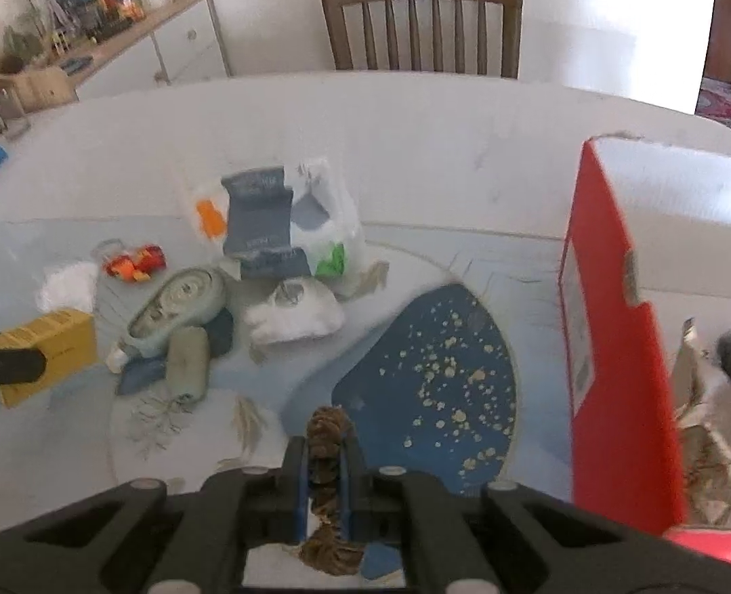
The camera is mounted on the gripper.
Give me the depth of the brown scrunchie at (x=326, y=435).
approx. 135 mm
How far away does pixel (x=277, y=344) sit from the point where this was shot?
approx. 309 mm
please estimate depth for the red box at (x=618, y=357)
approx. 189 mm
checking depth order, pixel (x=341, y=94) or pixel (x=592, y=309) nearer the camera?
pixel (x=592, y=309)
